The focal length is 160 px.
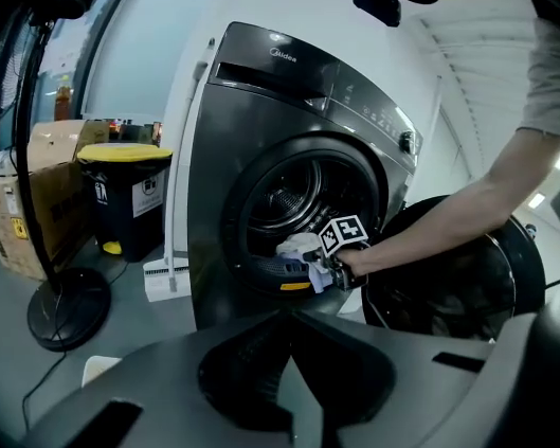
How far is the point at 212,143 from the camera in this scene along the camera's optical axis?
236mm

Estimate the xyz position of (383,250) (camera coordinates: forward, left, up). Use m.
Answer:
(0.283, -0.209, -0.053)

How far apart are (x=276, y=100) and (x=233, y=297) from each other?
17.97 inches

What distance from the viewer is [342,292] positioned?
556 millimetres

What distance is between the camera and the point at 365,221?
0.461 m

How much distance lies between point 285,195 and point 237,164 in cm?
57.5

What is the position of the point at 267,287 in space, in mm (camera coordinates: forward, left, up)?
(435, 37, -182)

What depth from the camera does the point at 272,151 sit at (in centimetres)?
26.9

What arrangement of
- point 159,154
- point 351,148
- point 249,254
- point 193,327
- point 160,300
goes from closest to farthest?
point 351,148
point 249,254
point 193,327
point 160,300
point 159,154

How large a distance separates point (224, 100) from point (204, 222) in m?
0.218

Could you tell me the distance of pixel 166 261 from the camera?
60.7 centimetres

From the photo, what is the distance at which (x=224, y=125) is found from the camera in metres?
0.228

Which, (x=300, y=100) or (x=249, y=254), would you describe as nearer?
(x=300, y=100)

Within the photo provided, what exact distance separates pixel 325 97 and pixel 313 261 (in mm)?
395

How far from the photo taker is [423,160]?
1.475m

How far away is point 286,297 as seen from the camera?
46.9 centimetres

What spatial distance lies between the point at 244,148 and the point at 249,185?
0.068 metres

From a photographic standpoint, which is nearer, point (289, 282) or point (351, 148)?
point (351, 148)

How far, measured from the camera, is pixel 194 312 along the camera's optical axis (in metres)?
0.397

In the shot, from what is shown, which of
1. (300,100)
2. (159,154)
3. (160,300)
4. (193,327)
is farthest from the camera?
(159,154)

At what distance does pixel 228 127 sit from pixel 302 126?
0.125 m

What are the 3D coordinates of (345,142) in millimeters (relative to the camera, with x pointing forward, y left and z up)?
(298, -135, 172)

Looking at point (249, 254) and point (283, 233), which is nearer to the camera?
point (249, 254)
